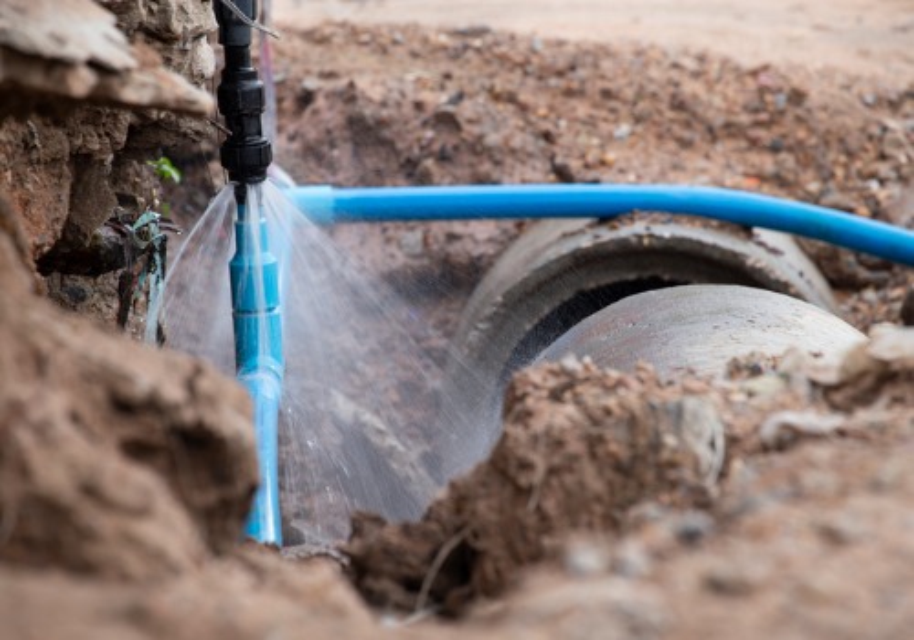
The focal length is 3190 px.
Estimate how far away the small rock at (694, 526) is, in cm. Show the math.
Edge pixels: (673, 526), (714, 526)
Physical span ≈ 2.0 cm
Apparent span = 714 − 673 = 41 px
Distance from the camera = focal length × physical span ÷ apparent span = 3190 × 2.0 ÷ 41 = 155.6 cm
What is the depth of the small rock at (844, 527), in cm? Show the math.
Edge pixels: (816, 529), (866, 529)
Physical span ≈ 2.3 cm
Apparent span = 866 − 816 = 50 px
Distance from the camera = focal length × physical span ÷ apparent span = 3190 × 2.3 ÷ 50 = 146.7 cm
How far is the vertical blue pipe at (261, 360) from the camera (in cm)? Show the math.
Edge pixels: (252, 227), (269, 542)
Physical span ≈ 22.7 cm
Apparent span = √((269 − 252)² + (542 − 227)²) = 315 px
Distance from the camera = focal length × physical span ÷ apparent span = 3190 × 22.7 ÷ 315 = 229.9 cm
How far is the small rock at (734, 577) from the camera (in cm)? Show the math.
Edge pixels: (702, 577), (765, 577)
Physical span ≈ 2.7 cm
Apparent span = 765 − 702 = 63 px
Distance from the camera = focal length × physical span ÷ apparent span = 3190 × 2.7 ÷ 63 = 136.7 cm
